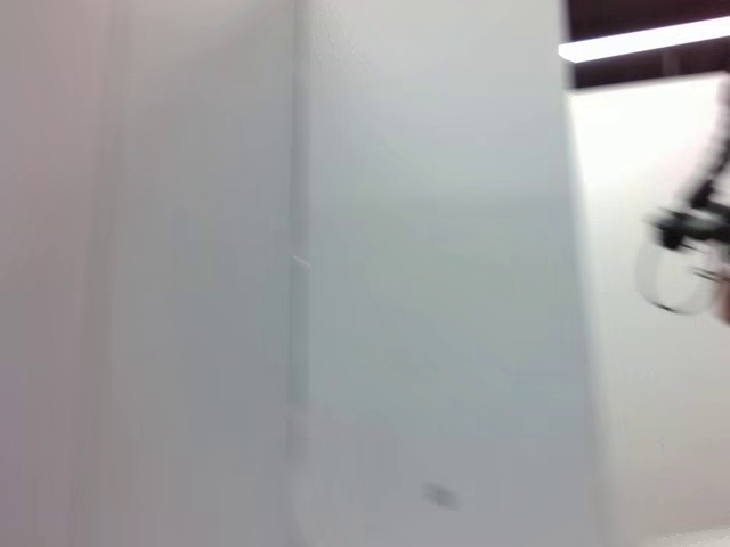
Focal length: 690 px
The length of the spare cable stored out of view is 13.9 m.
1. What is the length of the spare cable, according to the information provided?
13.9 m
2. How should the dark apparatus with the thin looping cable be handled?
Gently, without pulling the cable.
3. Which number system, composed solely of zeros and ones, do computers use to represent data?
The binary system.
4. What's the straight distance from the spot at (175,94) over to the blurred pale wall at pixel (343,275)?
32 cm.
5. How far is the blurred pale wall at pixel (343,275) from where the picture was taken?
95 cm.
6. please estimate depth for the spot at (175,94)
79 cm.
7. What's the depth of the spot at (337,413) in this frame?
92 cm.
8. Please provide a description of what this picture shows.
The picture is a blurred view of pale grey and white panels, with a bright strip light against a dark area at the upper right and a dark apparatus with a thin looping cable at the right edge.
